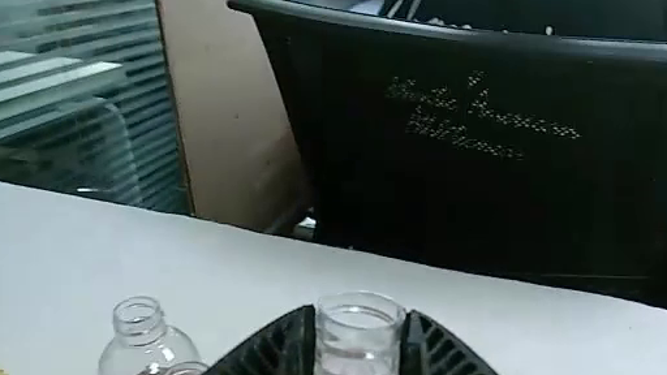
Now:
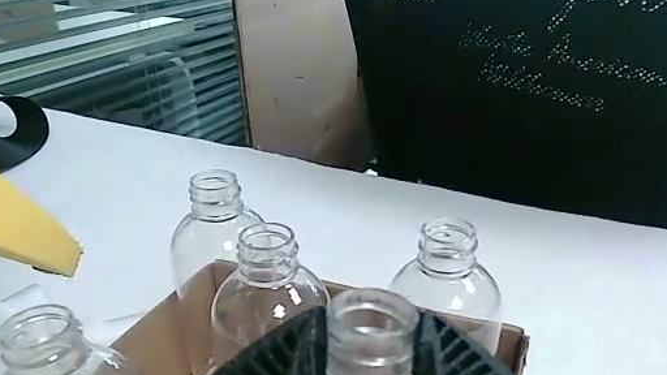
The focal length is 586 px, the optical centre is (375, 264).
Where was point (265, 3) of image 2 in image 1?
[198, 47]
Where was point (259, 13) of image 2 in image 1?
[193, 57]
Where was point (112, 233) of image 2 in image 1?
[42, 324]
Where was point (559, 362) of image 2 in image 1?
out of view
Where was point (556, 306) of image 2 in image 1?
out of view
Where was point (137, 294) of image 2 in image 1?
out of view
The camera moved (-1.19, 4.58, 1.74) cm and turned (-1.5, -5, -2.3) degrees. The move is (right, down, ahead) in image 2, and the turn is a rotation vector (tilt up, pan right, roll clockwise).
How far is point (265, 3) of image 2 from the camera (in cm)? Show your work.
Match in image 1: (198, 47)
Lens distortion: small
Corrected for the turn = (198, 47) rotated by (1.5, 5, 2.3) degrees = (260, 28)
Disparity in y = 28 - 3 = 25 px
Pixels from centre = 28 - 264 = -236 px
Depth = (focal length * move down - pixels from centre * move ahead) / disparity = (586 * 4.58 - (-236) * 1.74) / 25 = (2683.88 - (-410.64)) / 25 = 3094.52 / 25 = 123.8 cm
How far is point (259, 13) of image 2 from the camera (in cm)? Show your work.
Match in image 1: (193, 57)
Lens distortion: small
Corrected for the turn = (193, 57) rotated by (1.5, 5, 2.3) degrees = (255, 38)
Disparity in y = 38 - 13 = 25 px
Pixels from centre = 38 - 264 = -226 px
Depth = (focal length * move down - pixels from centre * move ahead) / disparity = (586 * 4.58 - (-226) * 1.74) / 25 = (2683.88 - (-393.24)) / 25 = 3077.12 / 25 = 123.1 cm
